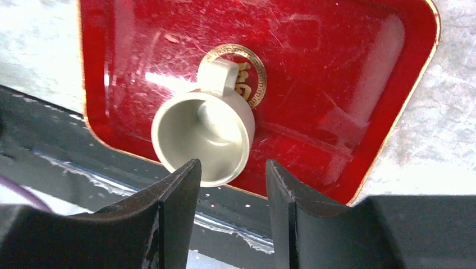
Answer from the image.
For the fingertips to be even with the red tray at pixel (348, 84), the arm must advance 6.0 cm.
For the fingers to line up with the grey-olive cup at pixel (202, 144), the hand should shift 2.7 cm to the left.
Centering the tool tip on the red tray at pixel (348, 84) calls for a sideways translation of 8.3 cm to the right.
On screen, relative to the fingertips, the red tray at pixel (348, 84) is higher.
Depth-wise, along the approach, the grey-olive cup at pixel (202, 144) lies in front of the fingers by 3.9 cm.
